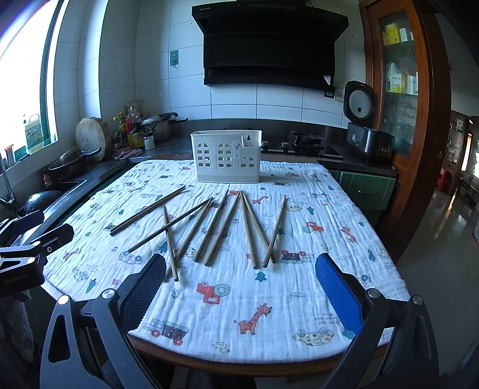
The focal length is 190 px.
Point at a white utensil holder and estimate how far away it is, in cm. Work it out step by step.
Pixel: (227, 156)
Endpoints: (193, 156), (260, 156)
Apparent span = 260 - 193 = 67 px
Physical span ≈ 18.6 cm
Distance from the camera = focal length × physical span / apparent span = 190 × 18.6 / 67 = 52.7 cm
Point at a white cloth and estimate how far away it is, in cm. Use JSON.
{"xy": [178, 322], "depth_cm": 18.5}
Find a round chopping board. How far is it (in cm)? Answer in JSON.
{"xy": [92, 131], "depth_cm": 75.9}
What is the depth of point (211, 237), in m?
0.32
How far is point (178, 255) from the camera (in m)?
0.28
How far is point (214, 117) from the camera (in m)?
1.25
